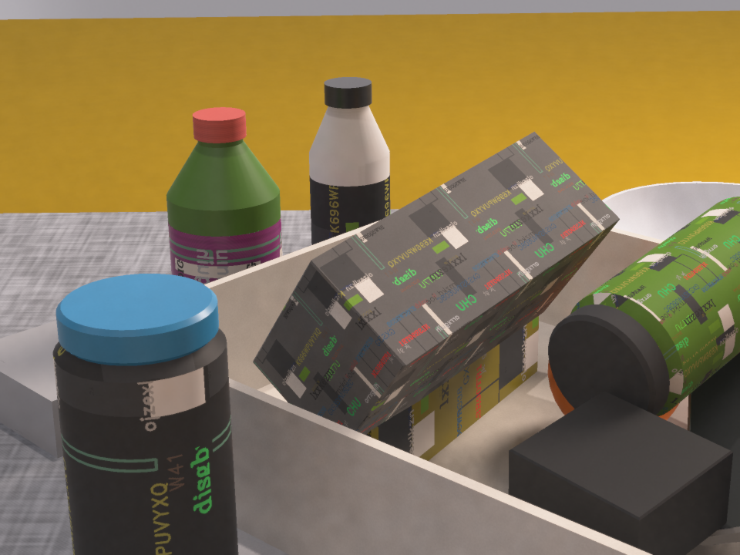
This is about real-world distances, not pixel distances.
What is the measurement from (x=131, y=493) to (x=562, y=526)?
0.556 feet

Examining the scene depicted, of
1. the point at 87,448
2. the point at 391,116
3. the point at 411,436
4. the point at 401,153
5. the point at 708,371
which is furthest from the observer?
the point at 391,116

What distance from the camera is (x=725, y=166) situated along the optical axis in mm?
3369

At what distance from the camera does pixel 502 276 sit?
677 millimetres

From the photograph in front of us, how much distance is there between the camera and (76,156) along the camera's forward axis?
139.01 inches

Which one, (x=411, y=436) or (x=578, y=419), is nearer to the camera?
(x=578, y=419)

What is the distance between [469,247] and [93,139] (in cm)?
309.5

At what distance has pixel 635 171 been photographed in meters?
3.345

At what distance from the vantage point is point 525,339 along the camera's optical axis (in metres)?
0.825

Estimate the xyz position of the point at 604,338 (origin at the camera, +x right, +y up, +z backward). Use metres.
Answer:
(0.106, -0.027, -0.652)

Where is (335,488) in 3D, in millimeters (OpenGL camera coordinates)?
(-15, -93, -636)

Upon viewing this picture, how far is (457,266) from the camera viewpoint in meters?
0.670

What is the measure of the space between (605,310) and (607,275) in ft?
0.718

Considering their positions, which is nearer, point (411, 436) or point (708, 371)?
point (708, 371)

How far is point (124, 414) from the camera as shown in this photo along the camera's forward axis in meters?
0.562

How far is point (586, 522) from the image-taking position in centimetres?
60.1

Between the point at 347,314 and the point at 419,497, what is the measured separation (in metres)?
0.089
